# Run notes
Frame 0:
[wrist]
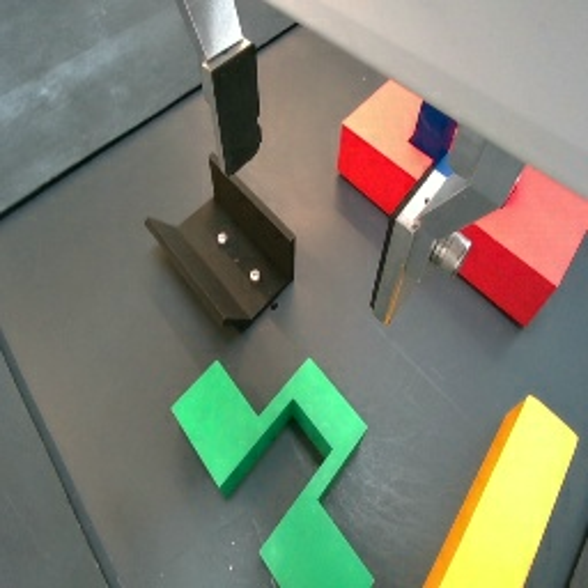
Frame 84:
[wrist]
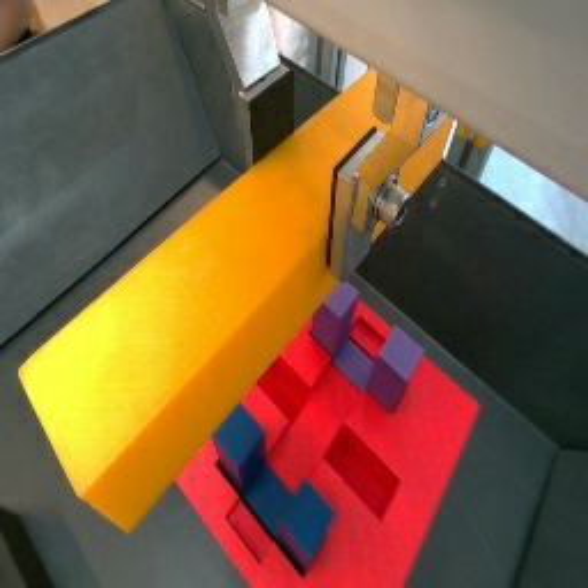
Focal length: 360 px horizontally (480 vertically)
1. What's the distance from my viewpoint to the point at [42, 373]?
96 mm
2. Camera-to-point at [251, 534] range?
305 mm
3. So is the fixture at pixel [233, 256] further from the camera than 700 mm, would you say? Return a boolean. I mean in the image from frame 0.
False
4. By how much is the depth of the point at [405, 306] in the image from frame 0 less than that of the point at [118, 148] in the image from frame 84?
146 mm
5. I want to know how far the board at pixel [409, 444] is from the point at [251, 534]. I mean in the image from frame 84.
154 mm
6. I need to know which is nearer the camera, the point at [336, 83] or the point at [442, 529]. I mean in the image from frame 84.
The point at [442, 529]
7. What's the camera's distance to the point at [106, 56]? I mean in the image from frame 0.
440 mm
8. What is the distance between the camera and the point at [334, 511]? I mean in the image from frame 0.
268 mm
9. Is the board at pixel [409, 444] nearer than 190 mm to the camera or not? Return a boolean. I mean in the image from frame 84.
False
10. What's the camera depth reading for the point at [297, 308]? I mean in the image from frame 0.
345 mm
